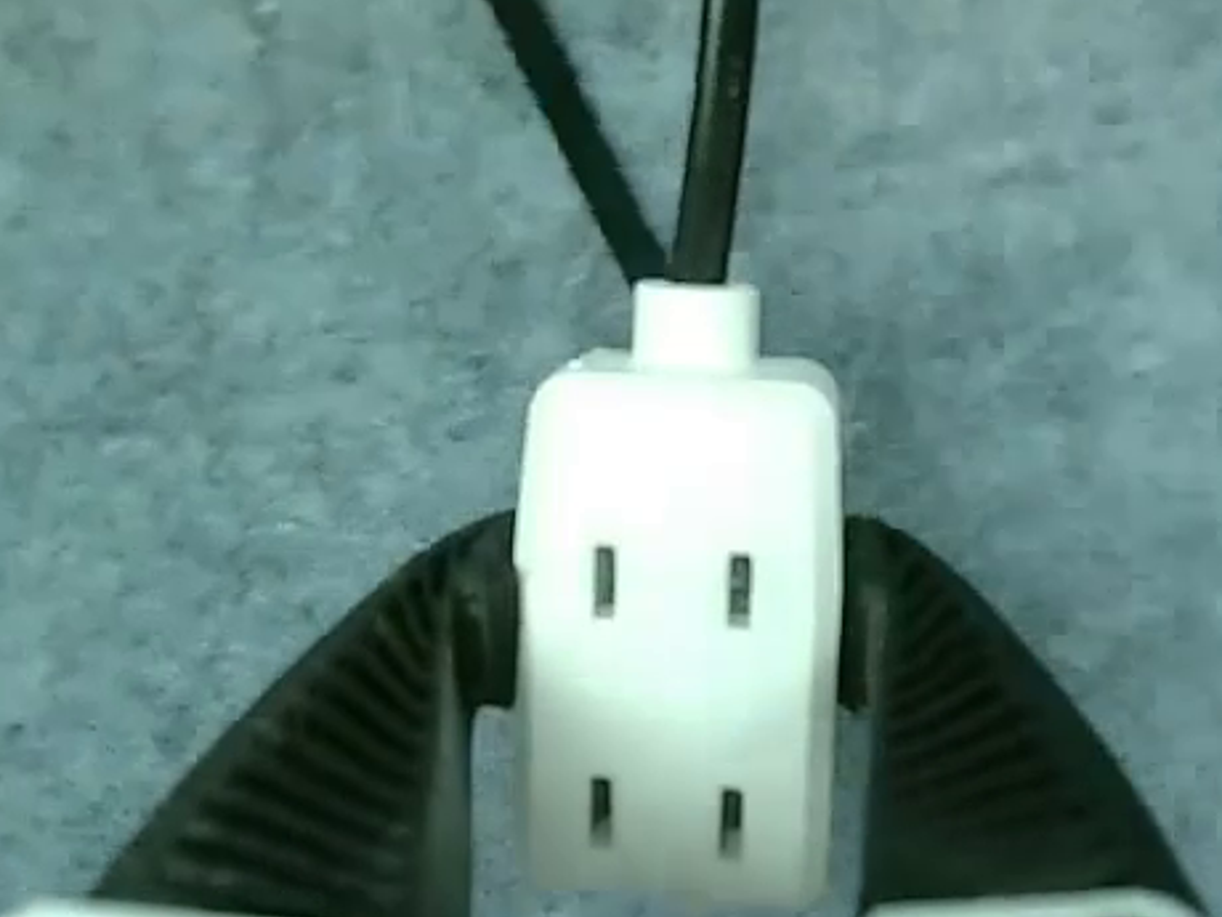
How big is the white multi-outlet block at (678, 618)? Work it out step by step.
Real size ≈ 5.4 cm
Opposite edges: (678, 285), (678, 894)
Size in the image = 894 − 285 = 609 px
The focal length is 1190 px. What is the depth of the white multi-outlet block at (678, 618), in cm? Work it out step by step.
Distance = focal length × real size ÷ size in the image = 1190 × 5.4 ÷ 609 = 10.6 cm
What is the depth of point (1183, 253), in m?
0.145
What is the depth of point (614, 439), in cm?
10.6
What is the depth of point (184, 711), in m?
0.173
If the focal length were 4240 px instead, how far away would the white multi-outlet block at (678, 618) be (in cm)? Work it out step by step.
Distance = focal length × real size ÷ size in the image = 4240 × 5.4 ÷ 609 = 37.6 cm
